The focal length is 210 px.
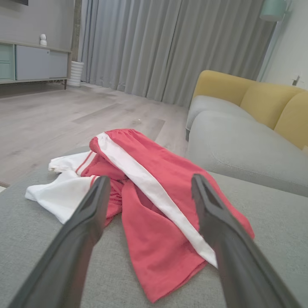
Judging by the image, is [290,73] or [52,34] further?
[52,34]

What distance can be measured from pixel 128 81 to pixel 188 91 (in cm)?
109.8

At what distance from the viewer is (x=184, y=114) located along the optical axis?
10.408 feet

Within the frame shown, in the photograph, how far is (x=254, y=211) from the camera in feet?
1.245

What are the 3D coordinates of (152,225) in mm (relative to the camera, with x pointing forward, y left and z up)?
(250, 2, -87)

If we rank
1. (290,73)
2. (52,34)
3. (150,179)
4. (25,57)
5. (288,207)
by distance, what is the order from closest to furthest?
(150,179), (288,207), (25,57), (290,73), (52,34)

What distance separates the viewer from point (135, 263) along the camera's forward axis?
0.743 ft

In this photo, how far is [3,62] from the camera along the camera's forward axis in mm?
1817

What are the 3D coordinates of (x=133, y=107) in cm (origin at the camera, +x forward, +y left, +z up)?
(280.8, 27.5, 61.6)

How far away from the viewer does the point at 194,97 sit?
296.7cm

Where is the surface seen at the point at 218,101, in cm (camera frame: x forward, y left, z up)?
(238.5, -72.6, 58.7)

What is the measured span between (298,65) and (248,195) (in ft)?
7.930

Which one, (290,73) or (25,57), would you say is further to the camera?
(290,73)

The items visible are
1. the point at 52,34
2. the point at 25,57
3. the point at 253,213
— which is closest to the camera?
the point at 253,213

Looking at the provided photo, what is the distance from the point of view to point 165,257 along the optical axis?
0.778ft

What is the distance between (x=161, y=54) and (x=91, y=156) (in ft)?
12.026

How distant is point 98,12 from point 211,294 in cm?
429.8

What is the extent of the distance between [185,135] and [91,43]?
9.031ft

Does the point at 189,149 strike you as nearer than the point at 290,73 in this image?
Yes

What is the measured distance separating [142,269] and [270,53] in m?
3.746

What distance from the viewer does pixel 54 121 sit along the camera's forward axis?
5.493 feet

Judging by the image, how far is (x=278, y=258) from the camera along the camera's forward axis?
0.933 ft

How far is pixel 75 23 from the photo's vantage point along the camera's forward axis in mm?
3095
